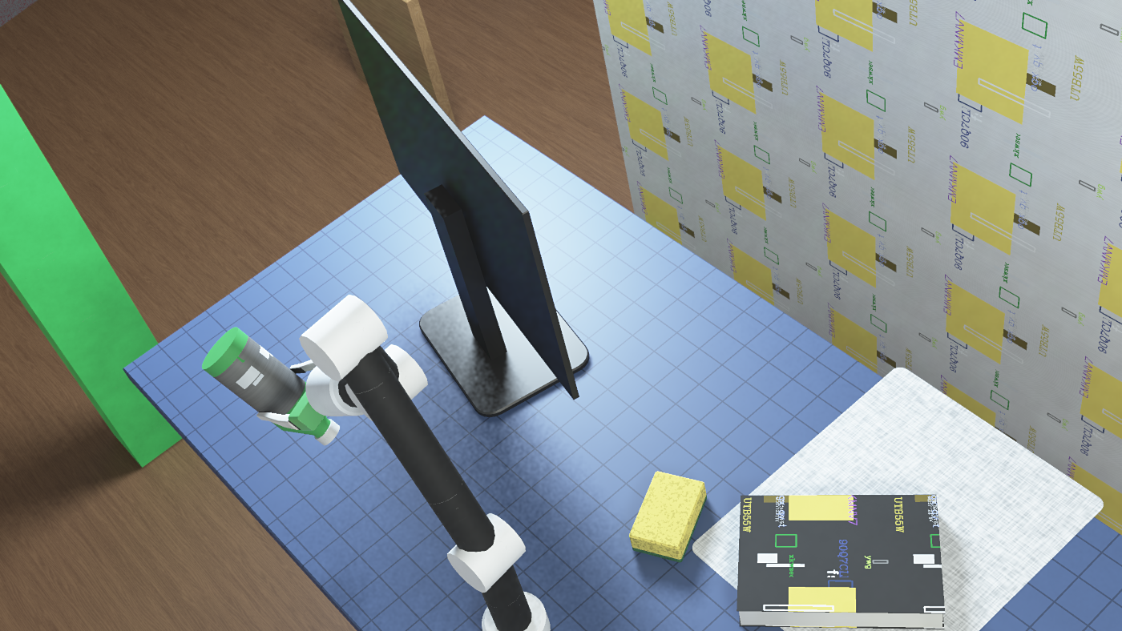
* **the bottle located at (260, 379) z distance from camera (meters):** 1.62
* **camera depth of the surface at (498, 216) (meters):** 1.52
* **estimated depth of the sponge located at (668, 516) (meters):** 1.63
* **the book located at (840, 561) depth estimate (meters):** 1.55
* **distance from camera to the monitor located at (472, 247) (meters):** 1.72
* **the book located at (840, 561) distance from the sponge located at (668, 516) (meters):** 0.20
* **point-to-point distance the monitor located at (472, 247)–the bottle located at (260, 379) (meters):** 0.30
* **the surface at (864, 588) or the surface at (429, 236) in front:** surface at (864, 588)
